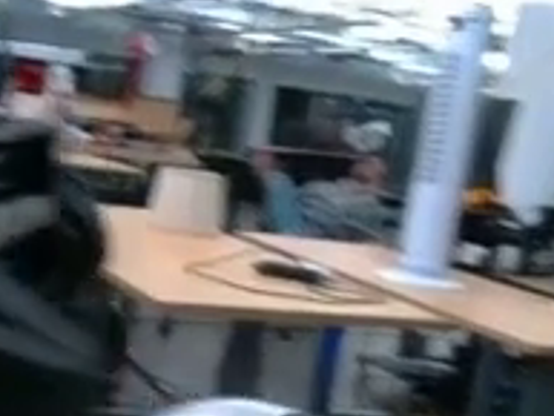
Operator: Estimate the distance from the camera to the point at column 472, row 319.
Robot: 2.51 m
Operator: Does the point at column 518, row 225 fall at a range of less than 7 m from the camera? Reply YES or NO.
Robot: YES
Operator: Taking 7 m as the threshold, is the point at column 340, row 394 beyond it from the camera? Reply YES or NO.
Robot: NO
Operator: Can you tell how far the point at column 463, row 87 is from the camera?
Robot: 3.10 m
Operator: Estimate the distance from the camera to the point at column 173, row 101.
Robot: 5.13 m
